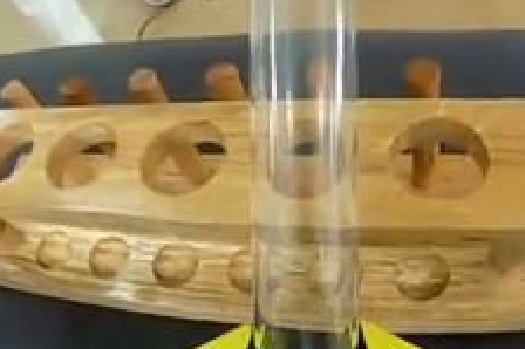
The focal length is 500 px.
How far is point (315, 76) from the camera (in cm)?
9.4
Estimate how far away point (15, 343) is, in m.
0.176
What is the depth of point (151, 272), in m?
0.173
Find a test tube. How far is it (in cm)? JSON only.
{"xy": [301, 78], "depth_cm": 9.4}
